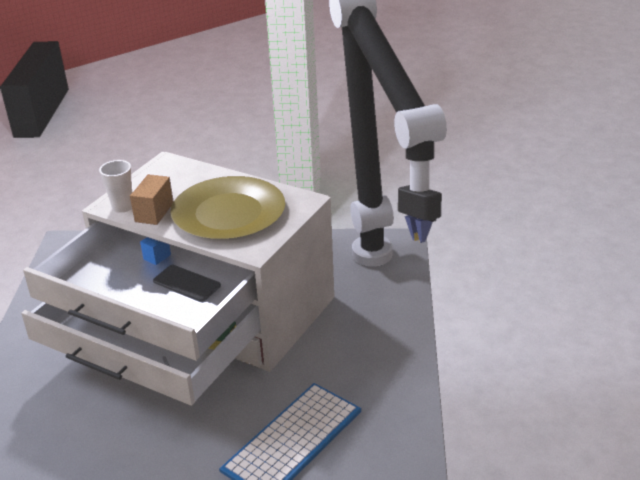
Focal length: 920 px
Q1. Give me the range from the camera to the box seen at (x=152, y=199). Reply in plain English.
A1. The box seen at (x=152, y=199) lies at roughly 200 centimetres from the camera.

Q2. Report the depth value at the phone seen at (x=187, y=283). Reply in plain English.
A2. The picture puts the phone seen at (x=187, y=283) at a depth of 200 centimetres.

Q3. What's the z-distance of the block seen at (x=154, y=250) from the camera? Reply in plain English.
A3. The camera is separated from the block seen at (x=154, y=250) by 205 centimetres.

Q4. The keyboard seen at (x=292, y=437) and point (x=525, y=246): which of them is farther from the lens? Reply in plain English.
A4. Between the keyboard seen at (x=292, y=437) and point (x=525, y=246), the greater distance from the camera belongs to point (x=525, y=246).

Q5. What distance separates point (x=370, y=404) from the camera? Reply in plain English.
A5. From the lens, point (x=370, y=404) is about 197 centimetres away.

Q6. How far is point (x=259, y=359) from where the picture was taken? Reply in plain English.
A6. The picture puts point (x=259, y=359) at a depth of 205 centimetres.

